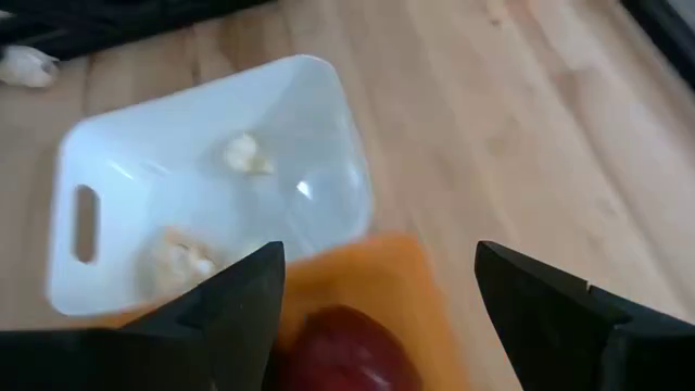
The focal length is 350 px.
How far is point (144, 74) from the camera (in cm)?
36.9
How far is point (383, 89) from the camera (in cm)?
32.6
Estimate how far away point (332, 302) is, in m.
0.243
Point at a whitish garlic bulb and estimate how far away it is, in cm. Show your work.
Pixel: (27, 65)
Edge pixels: (26, 86), (31, 47)
Size in pixels = √((31 − 26)² + (86 − 47)²) = 39 px
Real size ≈ 4.0 cm
Distance = focal length × real size ÷ size in pixels = 350 × 4.0 ÷ 39 = 35.9 cm
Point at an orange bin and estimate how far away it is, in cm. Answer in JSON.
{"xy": [370, 276], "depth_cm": 23.3}
